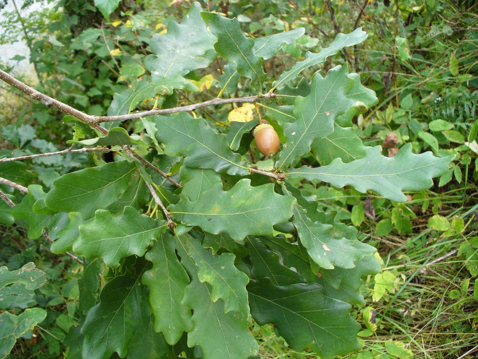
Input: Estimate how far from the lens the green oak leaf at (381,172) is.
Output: 39.2 centimeters.
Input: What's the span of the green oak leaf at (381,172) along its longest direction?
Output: 11.0 centimeters.
